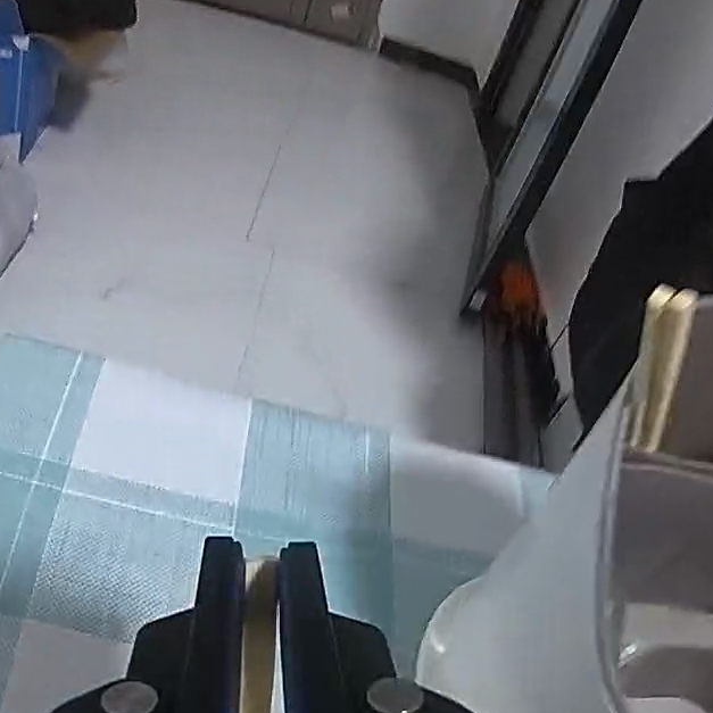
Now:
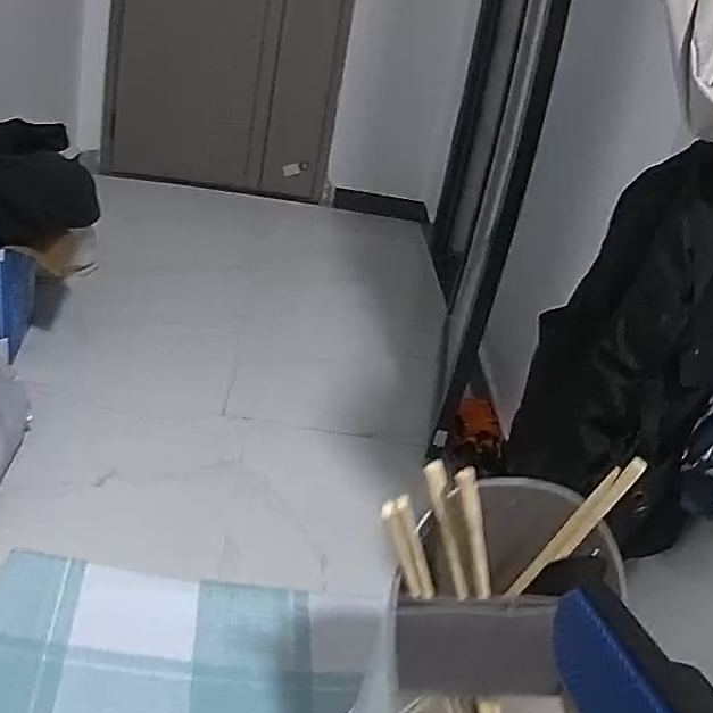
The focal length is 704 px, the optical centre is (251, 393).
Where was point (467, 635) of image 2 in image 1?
[679, 510]
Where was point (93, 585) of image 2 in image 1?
[110, 387]
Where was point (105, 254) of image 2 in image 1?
[135, 65]
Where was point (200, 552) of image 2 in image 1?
[209, 383]
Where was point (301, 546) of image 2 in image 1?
[319, 392]
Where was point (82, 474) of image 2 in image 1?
[86, 285]
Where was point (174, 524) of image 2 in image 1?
[183, 350]
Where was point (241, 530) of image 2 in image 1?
[256, 365]
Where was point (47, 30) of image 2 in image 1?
out of view
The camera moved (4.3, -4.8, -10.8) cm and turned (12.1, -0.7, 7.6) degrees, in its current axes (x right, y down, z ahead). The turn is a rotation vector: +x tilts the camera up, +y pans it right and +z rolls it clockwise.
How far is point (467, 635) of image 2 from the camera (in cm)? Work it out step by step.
In image 1: (679, 510)
Lens distortion: too large to triangulate
Depth ≈ 27.9 cm
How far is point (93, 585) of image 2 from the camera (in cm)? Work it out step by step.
In image 1: (110, 387)
Lens distortion: too large to triangulate
Depth ≈ 42.9 cm
